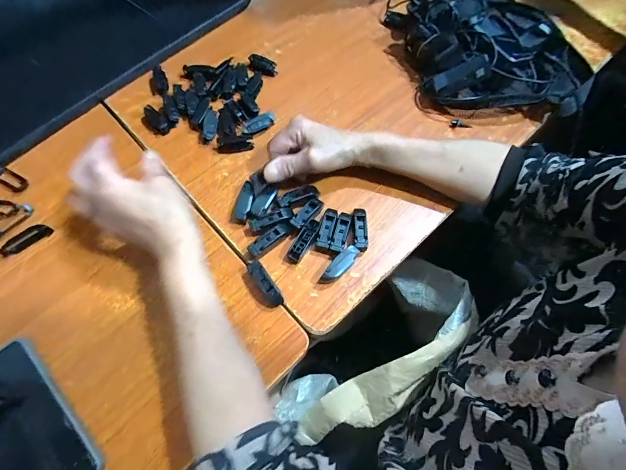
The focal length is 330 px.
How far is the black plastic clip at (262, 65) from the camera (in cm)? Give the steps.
Endpoints: (248, 59), (276, 70)
Physical size ≈ 4.7 cm
Apparent size = √((276 − 248)² + (70 − 59)²) = 30 px
Distance from the camera = focal length × physical size / apparent size = 330 × 4.7 / 30 = 51.7 cm
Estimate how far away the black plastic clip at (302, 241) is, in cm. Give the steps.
Endpoints: (317, 220), (290, 263)
Physical size ≈ 6.0 cm
Apparent size = √((317 − 290)² + (263 − 220)²) = 51 px
Distance from the camera = focal length × physical size / apparent size = 330 × 6.0 / 51 = 38.8 cm
